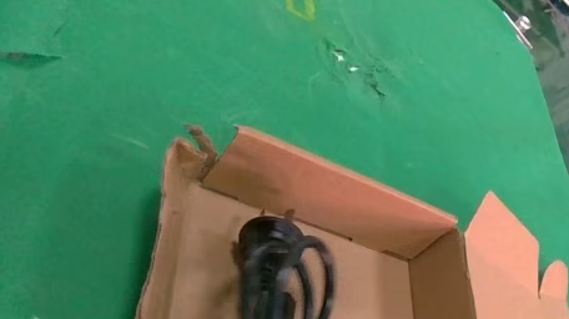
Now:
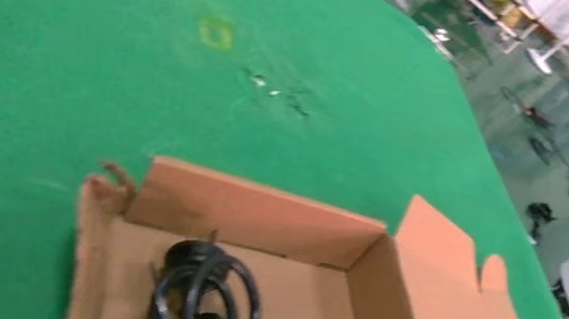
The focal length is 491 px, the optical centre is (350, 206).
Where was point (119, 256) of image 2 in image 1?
[194, 221]
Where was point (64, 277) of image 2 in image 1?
[141, 237]
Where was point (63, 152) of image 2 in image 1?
[148, 112]
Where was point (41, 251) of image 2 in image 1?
[122, 209]
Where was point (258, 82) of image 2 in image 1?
[338, 57]
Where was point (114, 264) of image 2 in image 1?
[188, 230]
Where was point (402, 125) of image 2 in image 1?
[476, 114]
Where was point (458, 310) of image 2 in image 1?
[518, 315]
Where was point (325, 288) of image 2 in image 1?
[387, 276]
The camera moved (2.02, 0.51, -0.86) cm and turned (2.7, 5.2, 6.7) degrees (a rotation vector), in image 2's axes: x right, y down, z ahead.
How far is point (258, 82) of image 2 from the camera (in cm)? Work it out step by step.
Match in image 1: (338, 57)
Lens distortion: small
Without the rotation = (338, 57) rotated by (-2.7, -5.2, -6.7) degrees = (278, 86)
Parallax in x = 278 - 258 = 20 px
Pixels from centre = 278 - 350 = -72 px
Depth = (focal length · move right - pixels from centre · move ahead) / parallax = (491 · 2.02 - (-72) · (-0.86)) / 20 = (991.82 - 61.92) / 20 = 929.9 / 20 = 46.5 cm
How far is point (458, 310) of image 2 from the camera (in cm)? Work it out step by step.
Match in image 1: (518, 315)
Lens distortion: small
Without the rotation = (518, 315) rotated by (-2.7, -5.2, -6.7) degrees = (484, 319)
Parallax in x = 484 - 458 = 26 px
Pixels from centre = 484 - 350 = 134 px
Depth = (focal length · move right - pixels from centre · move ahead) / parallax = (491 · 2.02 - 134 · (-0.86)) / 26 = (991.82 - (-115.24)) / 26 = 1107.06 / 26 = 42.6 cm
